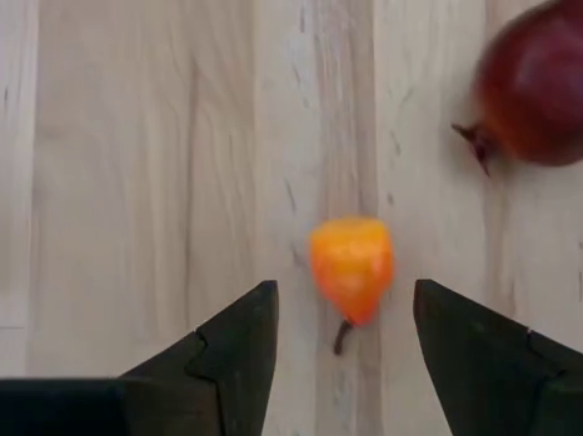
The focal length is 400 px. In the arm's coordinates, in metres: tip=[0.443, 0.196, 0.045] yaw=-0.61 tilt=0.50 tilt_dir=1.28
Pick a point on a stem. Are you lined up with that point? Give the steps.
Stem: at (342, 335)
Where the gripper would land: (349, 291)
Gap right in the image ≈ -0.004 m
Gap up in the image ≈ -0.016 m
Image right, in the arm's axes = (cos(yaw), sin(yaw)) = (cos(-0.61), sin(-0.61)) = (0.820, -0.573)
Image up, in the arm's axes = (-sin(yaw), cos(yaw)) = (0.573, 0.820)
Move = gap right × image right + gap up × image up = -0.004 × (0.820, -0.573) + (-0.016) × (0.573, 0.820) = (-0.012, -0.011) m
New position = tip + move = (0.443, 0.196) + (-0.012, -0.011) = (0.431, 0.185) m
Distance to move = √((-0.012)² + (-0.011)²) = 0.016 m
Lined up (within 0.02 m)? 0.016 < 0.02, so yes
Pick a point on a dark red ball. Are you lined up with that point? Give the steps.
Dark red ball: at (561, 81)
Where the gripper would land: (349, 291)
Gap right in the image ≈ 0.056 m
Gap up in the image ≈ 0.055 m
Image right, in the arm's axes = (cos(yaw), sin(yaw)) = (cos(-0.61), sin(-0.61)) = (0.820, -0.573)
Image up, in the arm's axes = (-sin(yaw), cos(yaw)) = (0.573, 0.820)
Move = gap right × image right + gap up × image up = 0.056 × (0.820, -0.573) + 0.055 × (0.573, 0.820) = (0.077, 0.013) m
New position = tip + move = (0.443, 0.196) + (0.077, 0.013) = (0.520, 0.209) m
Distance to move = √(0.077² + 0.013²) = 0.078 m
Lined up (within 0.02 m)? 0.078 ≥ 0.02, so no
